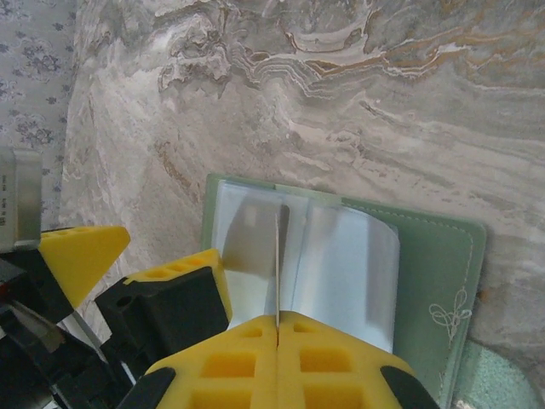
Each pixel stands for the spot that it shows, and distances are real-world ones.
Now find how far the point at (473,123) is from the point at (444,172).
0.8 in
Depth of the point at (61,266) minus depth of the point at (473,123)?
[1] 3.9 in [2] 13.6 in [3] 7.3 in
[1]
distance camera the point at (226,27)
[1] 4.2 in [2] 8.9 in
[2]
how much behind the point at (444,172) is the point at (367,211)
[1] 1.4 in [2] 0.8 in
[2]
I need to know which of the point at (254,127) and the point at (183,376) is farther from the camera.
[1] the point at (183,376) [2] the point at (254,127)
[2]
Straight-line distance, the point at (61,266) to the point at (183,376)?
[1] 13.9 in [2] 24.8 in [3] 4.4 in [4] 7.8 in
[4]
